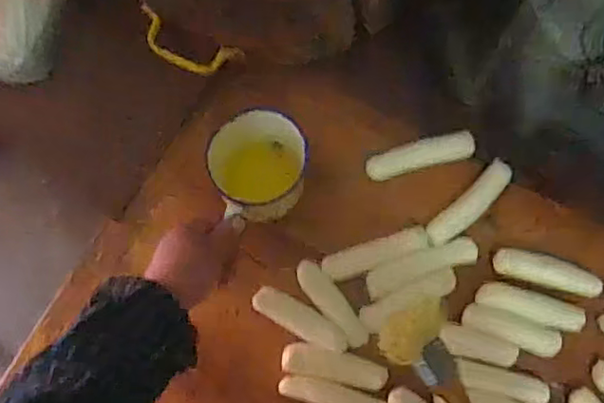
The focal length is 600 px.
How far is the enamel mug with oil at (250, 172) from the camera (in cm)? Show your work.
Edge pixels: (256, 109), (256, 222)
Physical span ≈ 11.4 cm
Apparent span = 222 - 109 = 113 px
Distance = focal length × physical span / apparent span = 600 × 11.4 / 113 = 60.5 cm
